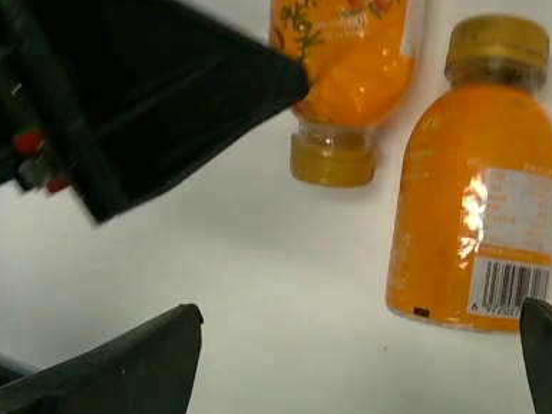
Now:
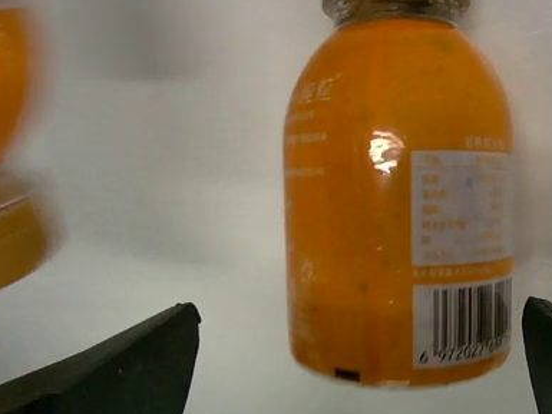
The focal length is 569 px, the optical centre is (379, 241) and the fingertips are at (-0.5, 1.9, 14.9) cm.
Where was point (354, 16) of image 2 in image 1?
[463, 81]
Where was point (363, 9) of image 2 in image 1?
[470, 77]
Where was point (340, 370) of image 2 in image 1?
[417, 308]
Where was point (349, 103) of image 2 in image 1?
[450, 133]
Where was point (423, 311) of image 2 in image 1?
[479, 274]
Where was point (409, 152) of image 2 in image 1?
[484, 168]
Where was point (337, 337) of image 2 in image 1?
[418, 286]
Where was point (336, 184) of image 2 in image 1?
[433, 184]
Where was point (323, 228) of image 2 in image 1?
[420, 212]
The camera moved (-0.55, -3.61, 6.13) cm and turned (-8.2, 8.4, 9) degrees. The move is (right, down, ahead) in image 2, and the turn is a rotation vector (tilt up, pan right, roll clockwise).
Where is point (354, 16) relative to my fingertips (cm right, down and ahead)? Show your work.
Match in image 1: (463, 81)
Lens distortion: small
With the camera's turn undone = (463, 81) rotated by (8.2, -8.4, -9) degrees = (348, -15)
Disparity in y = -15 - 16 = -31 px
Pixels from centre = -15 - 241 = -256 px
Depth = (focal length * move down - pixels from centre * move ahead) / disparity = (569 * (-3.61) - (-256) * 6.13) / (-31) = (-2054.09 - (-1569.28)) / (-31) = -484.81 / (-31) = 15.6 cm
Right of the camera = (x - centre x) * depth / focal length = (354 - 379) * 15.6 / 569 = -0.7 cm
Down from the camera = (y - centre y) * depth / focal length = (16 - 241) * 15.6 / 569 = -6.2 cm
From the fingertips = (right, down, depth) - fingertips = (-0.7, -6.2, 15.6) - (-0.5, 1.9, 14.9) = (-0.2, -8.1, 0.7) cm
Between the fingers? no
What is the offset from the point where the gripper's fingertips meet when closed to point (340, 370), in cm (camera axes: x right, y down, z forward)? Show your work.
Match in image 1: (417, 308)
Lens distortion: small
With the camera's turn undone = (417, 308) rotated by (8.2, -8.4, -9) degrees = (337, 226)
Disparity in y = 226 - 370 = -144 px
Pixels from centre = 226 - 241 = -15 px
Depth = (focal length * move down - pixels from centre * move ahead) / disparity = (569 * (-3.61) - (-15) * 6.13) / (-144) = (-2054.09 - (-91.95)) / (-144) = -1962.14 / (-144) = 13.6 cm
Right of the camera = (x - centre x) * depth / focal length = (340 - 379) * 13.6 / 569 = -0.9 cm
Down from the camera = (y - centre y) * depth / focal length = (370 - 241) * 13.6 / 569 = 3.1 cm
From the fingertips = (right, down, depth) - fingertips = (-0.9, 3.1, 13.6) - (-0.5, 1.9, 14.9) = (-0.4, 1.2, -1.3) cm
Between the fingers? yes
